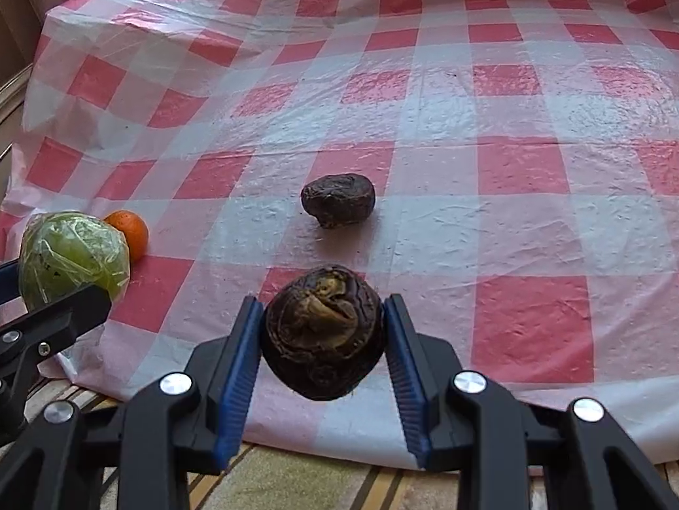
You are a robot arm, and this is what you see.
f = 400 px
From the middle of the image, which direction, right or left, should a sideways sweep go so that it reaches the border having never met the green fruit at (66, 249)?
Right
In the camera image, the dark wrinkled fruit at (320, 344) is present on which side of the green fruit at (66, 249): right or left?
Right
